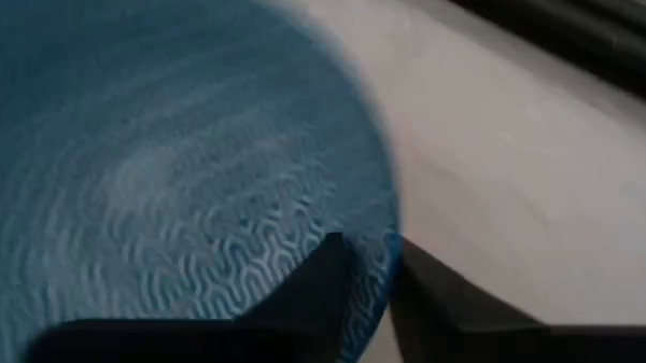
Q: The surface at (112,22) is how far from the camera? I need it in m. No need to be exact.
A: 0.14 m
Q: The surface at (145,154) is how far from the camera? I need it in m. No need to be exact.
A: 0.12 m
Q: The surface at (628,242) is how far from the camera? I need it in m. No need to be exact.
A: 0.12 m
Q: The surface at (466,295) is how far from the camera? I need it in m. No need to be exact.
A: 0.07 m
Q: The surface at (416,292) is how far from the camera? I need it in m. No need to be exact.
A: 0.07 m
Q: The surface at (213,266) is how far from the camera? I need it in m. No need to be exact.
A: 0.11 m
